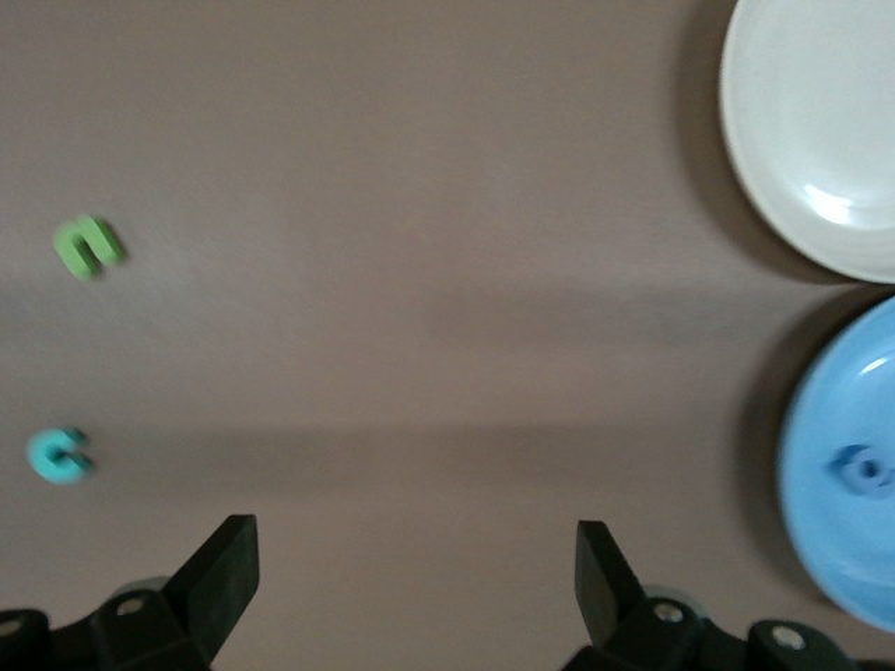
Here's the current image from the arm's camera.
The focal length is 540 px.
When the lime green arch-shaped letter is dragged toward the photo's centre, which side of it trails, left or right?
left
Seen from the wrist camera, if the arm fetches the lime green arch-shaped letter and brings it back to the gripper's starting point, is the trip out a move to the left?
yes
